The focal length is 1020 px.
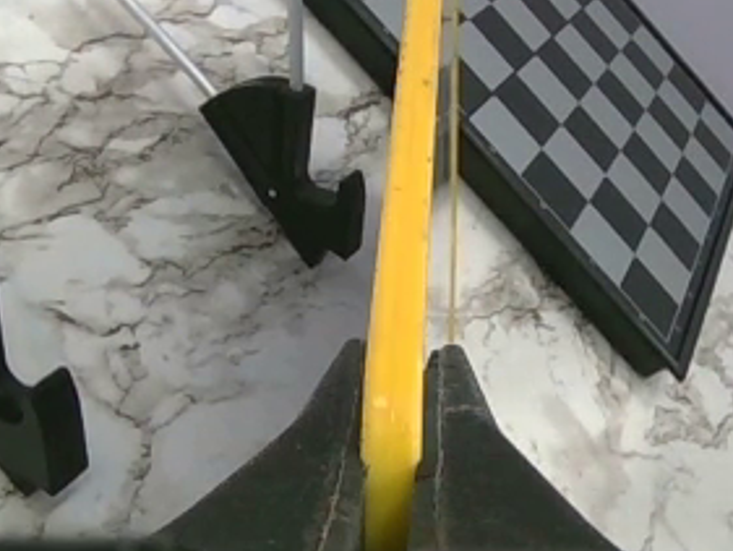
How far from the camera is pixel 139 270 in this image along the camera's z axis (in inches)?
12.89

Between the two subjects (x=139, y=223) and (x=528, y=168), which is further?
(x=528, y=168)

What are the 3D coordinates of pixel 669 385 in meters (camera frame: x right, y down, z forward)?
(0.151, 0.054, 0.500)

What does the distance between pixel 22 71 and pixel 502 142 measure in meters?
0.222

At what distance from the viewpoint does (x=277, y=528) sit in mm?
85

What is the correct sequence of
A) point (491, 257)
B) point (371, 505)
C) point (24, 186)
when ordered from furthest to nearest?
point (491, 257)
point (24, 186)
point (371, 505)

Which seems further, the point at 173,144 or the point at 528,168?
the point at 528,168

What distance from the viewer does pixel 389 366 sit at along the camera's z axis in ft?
0.360

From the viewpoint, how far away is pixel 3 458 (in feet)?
0.844

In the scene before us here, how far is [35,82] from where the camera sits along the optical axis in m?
0.341

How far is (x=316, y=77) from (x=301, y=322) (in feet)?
0.447

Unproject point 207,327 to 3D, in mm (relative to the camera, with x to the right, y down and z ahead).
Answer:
(-50, 16, 332)

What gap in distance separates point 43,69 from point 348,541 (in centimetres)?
29.9

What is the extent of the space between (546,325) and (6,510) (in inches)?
10.36

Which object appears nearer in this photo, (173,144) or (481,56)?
(173,144)

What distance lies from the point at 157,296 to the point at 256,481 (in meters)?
0.236

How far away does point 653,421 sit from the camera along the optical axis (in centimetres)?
47.4

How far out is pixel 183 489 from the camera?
29.7 cm

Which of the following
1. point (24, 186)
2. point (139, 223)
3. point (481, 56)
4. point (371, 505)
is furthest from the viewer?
point (481, 56)

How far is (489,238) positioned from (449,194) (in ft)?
0.090

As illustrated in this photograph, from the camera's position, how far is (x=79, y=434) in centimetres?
25.5

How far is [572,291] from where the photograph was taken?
0.479 m

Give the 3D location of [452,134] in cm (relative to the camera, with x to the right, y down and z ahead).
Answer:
(3.9, -6.4, 46.0)
